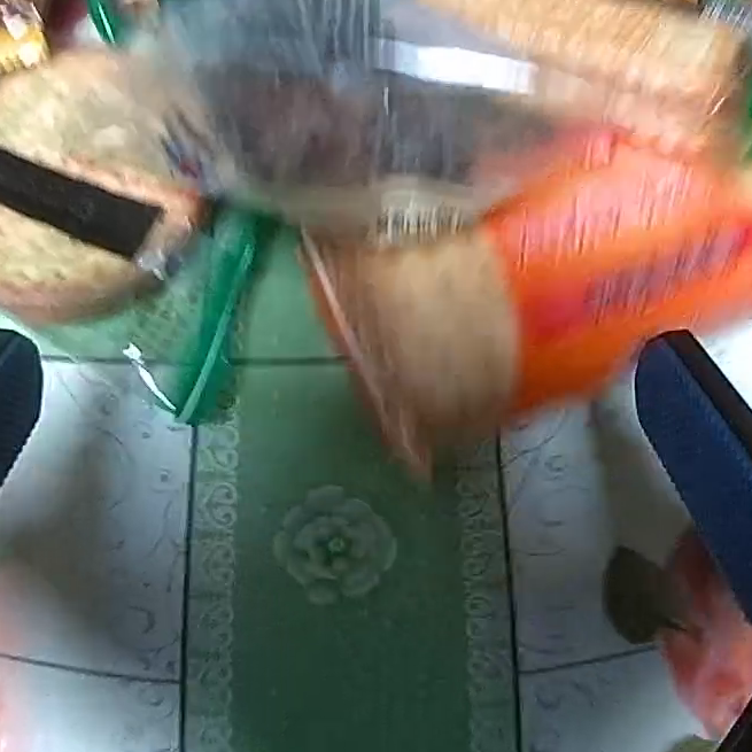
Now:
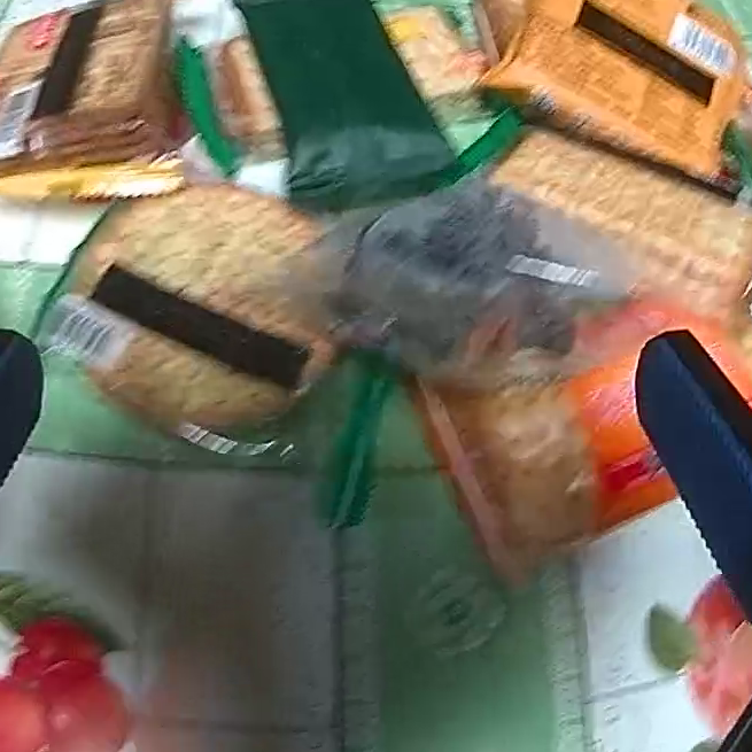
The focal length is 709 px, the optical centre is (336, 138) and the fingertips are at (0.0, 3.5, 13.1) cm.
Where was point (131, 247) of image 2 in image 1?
out of view
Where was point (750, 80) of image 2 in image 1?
out of view
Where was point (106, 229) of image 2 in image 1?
out of view
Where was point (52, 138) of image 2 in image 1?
out of view
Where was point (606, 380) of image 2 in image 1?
[524, 227]
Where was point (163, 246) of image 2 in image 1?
[23, 116]
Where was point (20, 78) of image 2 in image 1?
out of view
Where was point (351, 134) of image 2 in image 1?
out of view
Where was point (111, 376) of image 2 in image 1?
out of view
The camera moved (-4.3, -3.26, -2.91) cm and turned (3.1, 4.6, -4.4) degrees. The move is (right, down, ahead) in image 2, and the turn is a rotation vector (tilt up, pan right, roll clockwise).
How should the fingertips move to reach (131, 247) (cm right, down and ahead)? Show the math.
Match in image 1: out of view, so can't triangulate
Estimated depth ≈ 18.3 cm
Right of the camera ≈ -5.5 cm
Down from the camera ≈ 2.9 cm
From the fingertips = (right, down, depth) − fingertips = (-5.5, 2.9, 18.3) − (0.0, 3.5, 13.1) = (-5.5, -0.6, 5.2) cm
Between the fingers? no
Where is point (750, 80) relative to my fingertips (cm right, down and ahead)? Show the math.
Match in image 1: out of view, so can't triangulate
Estimated depth ≈ 27.2 cm
Right of the camera ≈ 18.2 cm
Down from the camera ≈ -2.5 cm
From the fingertips = (right, down, depth) − fingertips = (18.2, -2.5, 27.2) − (0.0, 3.5, 13.1) = (18.2, -6.0, 14.1) cm
Between the fingers? no
